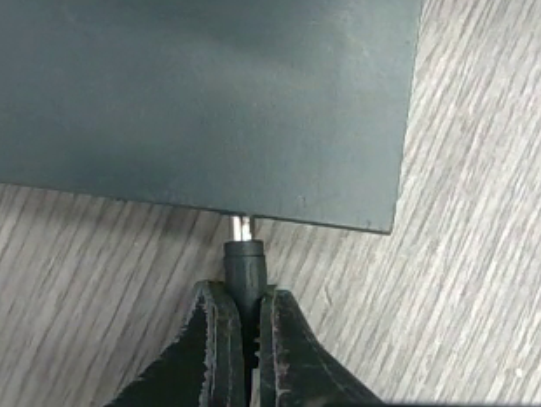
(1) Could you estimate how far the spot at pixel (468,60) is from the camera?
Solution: 0.156 meters
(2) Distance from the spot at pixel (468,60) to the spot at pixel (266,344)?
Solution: 0.087 meters
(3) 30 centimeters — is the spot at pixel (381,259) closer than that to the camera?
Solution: Yes
